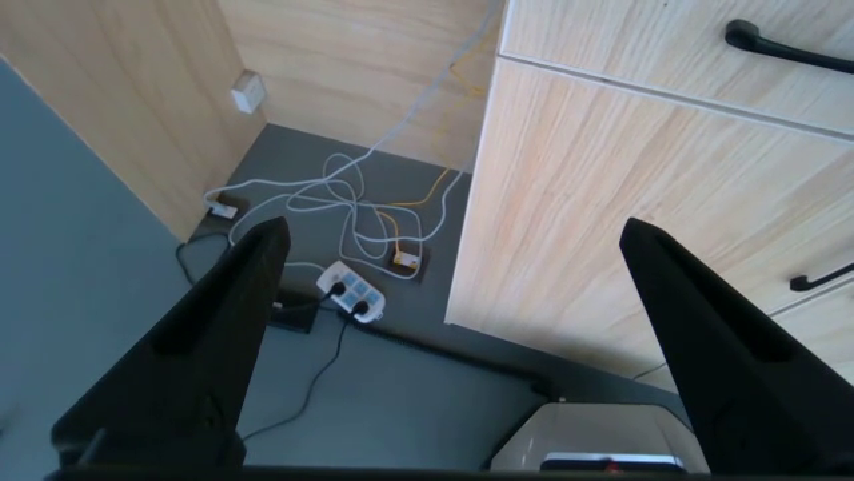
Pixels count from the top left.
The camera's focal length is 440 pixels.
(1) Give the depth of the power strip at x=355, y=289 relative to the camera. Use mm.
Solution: 1018 mm.
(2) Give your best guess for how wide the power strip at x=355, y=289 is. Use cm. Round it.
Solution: 9 cm.
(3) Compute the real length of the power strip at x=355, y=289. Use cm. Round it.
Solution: 17 cm.
